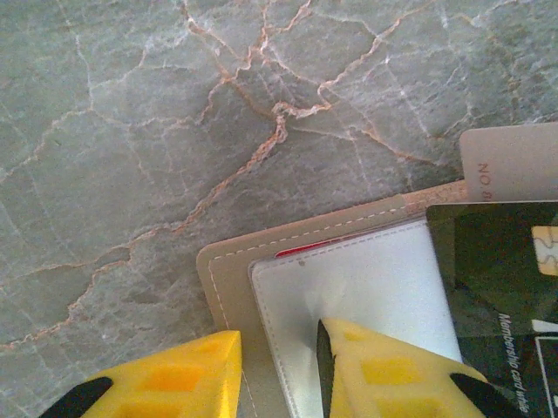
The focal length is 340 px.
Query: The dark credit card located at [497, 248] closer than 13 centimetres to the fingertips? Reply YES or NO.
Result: YES
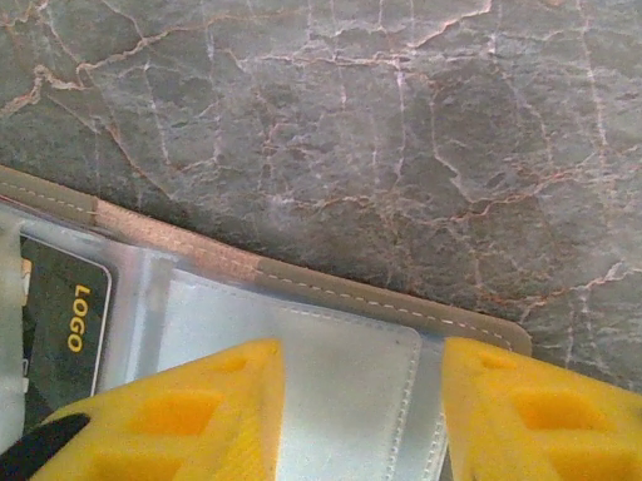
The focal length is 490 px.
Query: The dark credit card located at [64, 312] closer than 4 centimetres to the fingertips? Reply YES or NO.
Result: NO
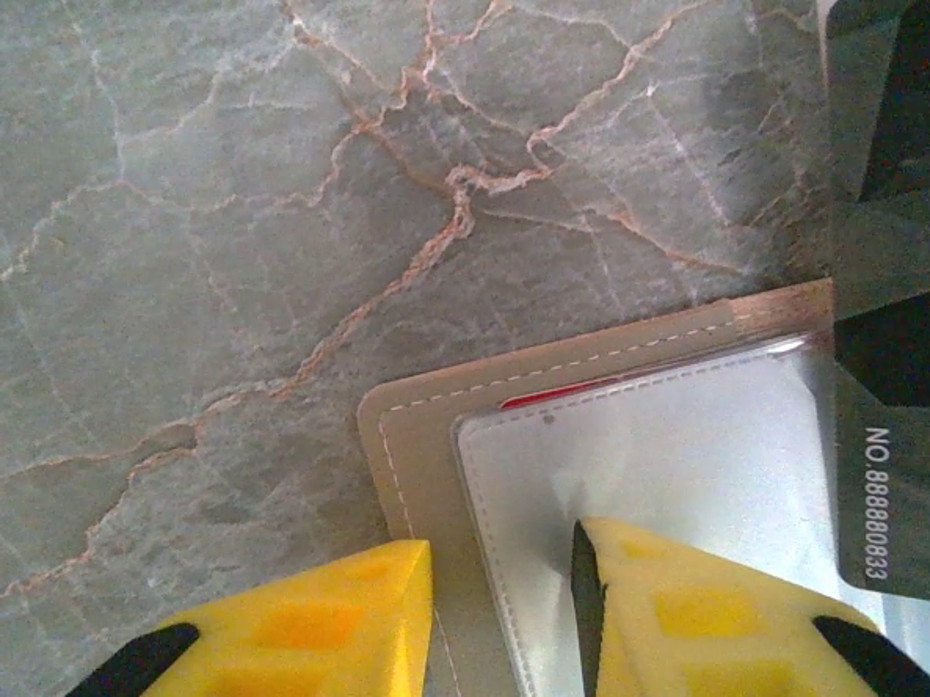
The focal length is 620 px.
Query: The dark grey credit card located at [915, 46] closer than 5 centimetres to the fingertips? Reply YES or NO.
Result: NO
